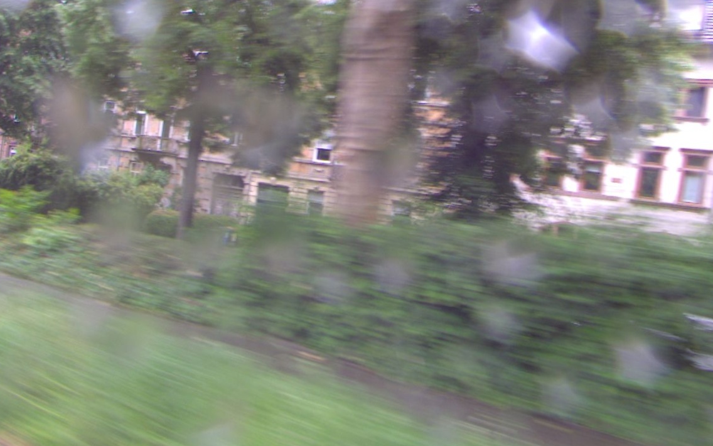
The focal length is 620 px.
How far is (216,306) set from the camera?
709 cm

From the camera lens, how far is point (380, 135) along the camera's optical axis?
660 centimetres

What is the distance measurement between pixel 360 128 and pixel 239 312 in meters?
2.36

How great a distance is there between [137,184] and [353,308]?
99.5 feet

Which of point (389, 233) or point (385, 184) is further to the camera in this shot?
point (385, 184)

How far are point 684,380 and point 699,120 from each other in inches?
996

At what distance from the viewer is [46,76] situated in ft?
79.0

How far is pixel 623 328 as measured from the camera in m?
5.51

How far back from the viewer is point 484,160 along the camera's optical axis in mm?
16050

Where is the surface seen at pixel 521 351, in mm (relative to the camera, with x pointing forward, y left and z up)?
(5546, -1472, -1100)

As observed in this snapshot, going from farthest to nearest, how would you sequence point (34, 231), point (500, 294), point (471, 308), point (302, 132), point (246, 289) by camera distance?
point (302, 132), point (34, 231), point (246, 289), point (471, 308), point (500, 294)

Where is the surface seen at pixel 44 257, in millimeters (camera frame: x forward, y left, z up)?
(9166, 4672, -497)

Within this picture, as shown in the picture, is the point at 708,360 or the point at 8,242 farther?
the point at 8,242

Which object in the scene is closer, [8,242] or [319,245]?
[319,245]

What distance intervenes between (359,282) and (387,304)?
424 mm

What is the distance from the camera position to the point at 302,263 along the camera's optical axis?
660 cm

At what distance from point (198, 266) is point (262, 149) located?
56.4 ft

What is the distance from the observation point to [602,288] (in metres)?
5.09

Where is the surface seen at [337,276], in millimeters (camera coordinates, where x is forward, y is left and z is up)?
(6305, 193, -529)

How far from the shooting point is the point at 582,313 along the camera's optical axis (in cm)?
536

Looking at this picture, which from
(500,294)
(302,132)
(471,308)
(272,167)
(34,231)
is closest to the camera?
(500,294)

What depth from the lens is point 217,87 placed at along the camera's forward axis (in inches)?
791

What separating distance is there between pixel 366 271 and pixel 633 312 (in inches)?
99.6
